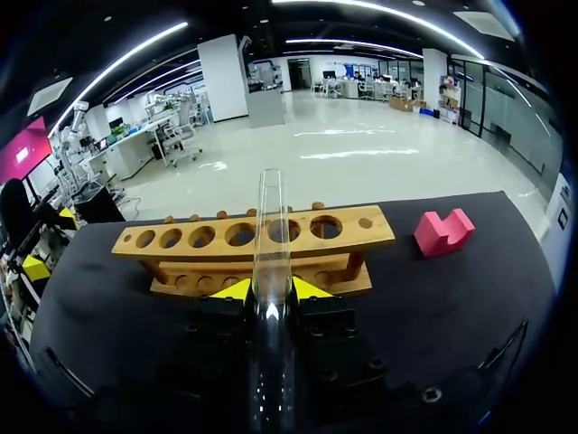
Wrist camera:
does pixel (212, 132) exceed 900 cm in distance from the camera no
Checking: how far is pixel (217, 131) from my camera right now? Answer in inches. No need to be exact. about 148 in
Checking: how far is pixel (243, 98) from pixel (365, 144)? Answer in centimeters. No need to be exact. about 322 cm
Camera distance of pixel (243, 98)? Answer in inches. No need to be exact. about 160 in
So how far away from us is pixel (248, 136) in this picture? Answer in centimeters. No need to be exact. about 313 cm
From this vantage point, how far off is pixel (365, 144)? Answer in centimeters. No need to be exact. about 241 cm
